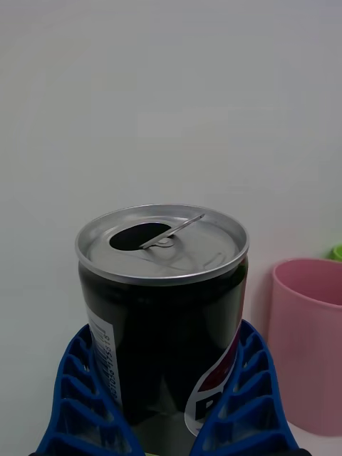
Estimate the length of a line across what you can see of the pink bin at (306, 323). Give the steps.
Actual size ~ 26.5 cm
Edges: (304, 258), (304, 429)
Apparent size = 429 - 258 = 171 px
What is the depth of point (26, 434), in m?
0.34
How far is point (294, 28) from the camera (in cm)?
38.7
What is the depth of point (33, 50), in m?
0.25
